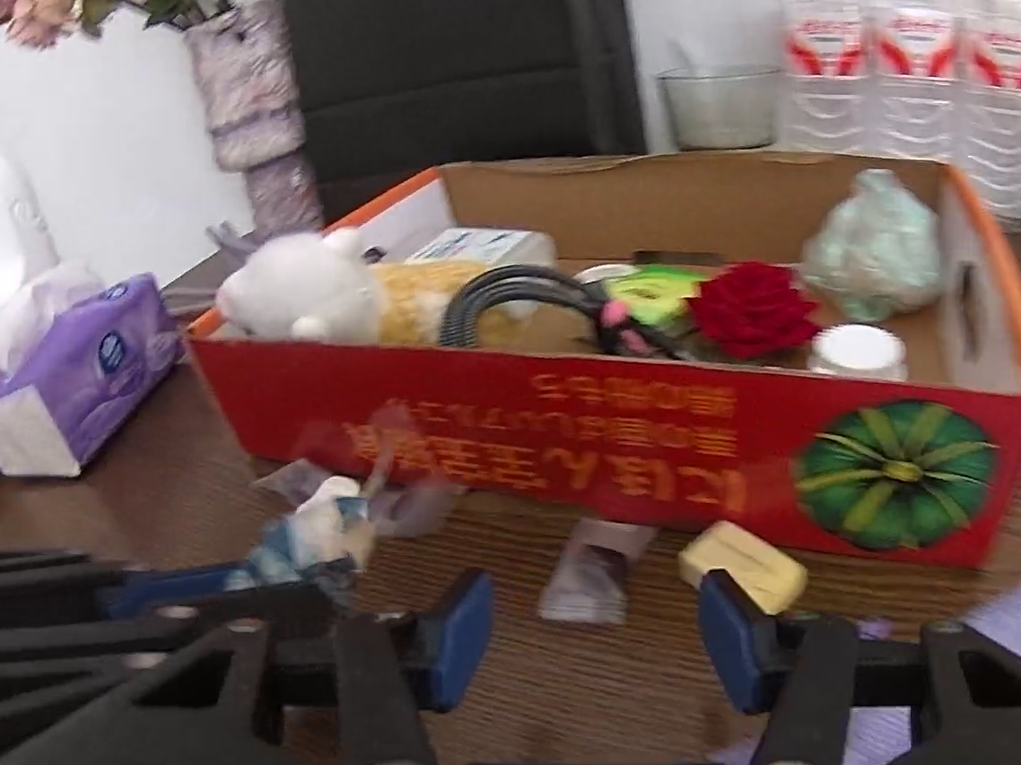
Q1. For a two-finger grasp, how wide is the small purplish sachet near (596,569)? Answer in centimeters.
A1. Approx. 2.4 cm.

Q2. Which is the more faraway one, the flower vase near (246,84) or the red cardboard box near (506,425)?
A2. The flower vase.

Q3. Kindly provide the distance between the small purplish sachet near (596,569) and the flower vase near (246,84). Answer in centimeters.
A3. Approx. 50.9 cm.

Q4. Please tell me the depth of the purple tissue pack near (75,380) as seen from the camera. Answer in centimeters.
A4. Approx. 30.1 cm.

